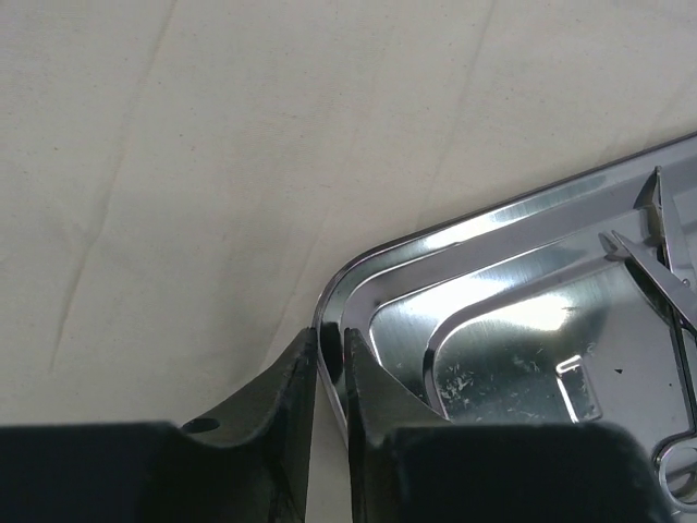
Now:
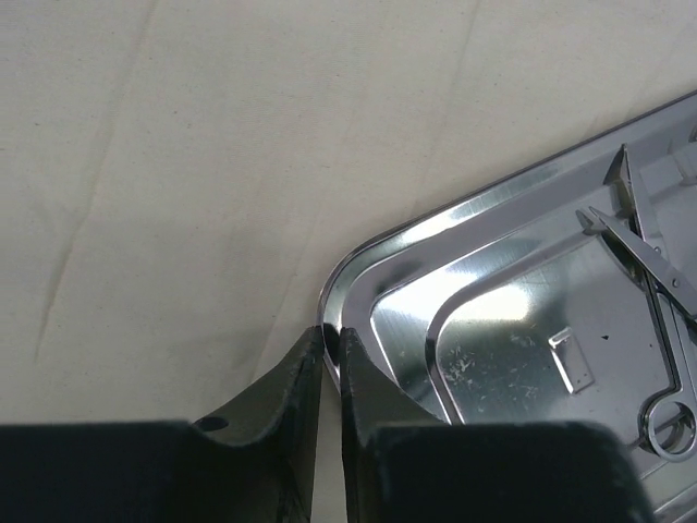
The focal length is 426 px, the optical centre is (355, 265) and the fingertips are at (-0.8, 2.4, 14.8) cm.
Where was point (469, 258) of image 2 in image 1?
[478, 275]
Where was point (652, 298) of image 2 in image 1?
[676, 334]
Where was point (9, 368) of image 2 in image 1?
[28, 376]
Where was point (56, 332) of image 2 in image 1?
[69, 344]
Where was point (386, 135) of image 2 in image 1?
[389, 153]
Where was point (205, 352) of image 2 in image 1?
[204, 368]
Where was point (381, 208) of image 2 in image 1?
[383, 225]
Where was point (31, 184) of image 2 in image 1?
[49, 205]
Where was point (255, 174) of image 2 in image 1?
[256, 195]
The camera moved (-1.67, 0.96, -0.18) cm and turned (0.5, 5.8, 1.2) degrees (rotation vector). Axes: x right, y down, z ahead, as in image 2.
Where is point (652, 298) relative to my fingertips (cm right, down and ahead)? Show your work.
Same point in image 1: (676, 334)
Lens distortion: small
With the camera's turn undone = (676, 334) rotated by (-0.5, -5.8, -1.2) degrees = (615, 327)
Parallax in x = 615 - 652 = -37 px
Pixels from centre = 615 - 355 = 260 px
Depth = (focal length * move right - pixels from centre * move ahead) / parallax = (426 * (-1.67) - 260 * (-0.18)) / (-37) = (-711.42 - (-46.8)) / (-37) = -664.62 / (-37) = 18.0 cm
Right of the camera ≈ 12.8 cm
Down from the camera ≈ 1.4 cm
Offset = (right, down, depth) - fingertips = (12.8, 1.4, 18.0) - (-0.8, 2.4, 14.8) = (13.6, -1.0, 3.2) cm
Would closing now pinch that exact spot? no
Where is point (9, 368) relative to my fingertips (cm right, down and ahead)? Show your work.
Same point in image 1: (28, 376)
Lens distortion: small
With the camera's turn undone = (28, 376) rotated by (-0.5, -5.8, -1.2) degrees = (-45, 398)
Parallax in x = -45 - 9 = -54 px
Pixels from centre = -45 - 355 = -400 px
Depth = (focal length * move right - pixels from centre * move ahead) / parallax = (426 * (-1.67) - (-400) * (-0.18)) / (-54) = (-711.42 - 72) / (-54) = -783.42 / (-54) = 14.5 cm
Right of the camera ≈ -12.0 cm
Down from the camera ≈ 3.6 cm
Offset = (right, down, depth) - fingertips = (-12.0, 3.6, 14.5) - (-0.8, 2.4, 14.8) = (-11.2, 1.2, -0.3) cm
Would closing now pinch that exact spot? no
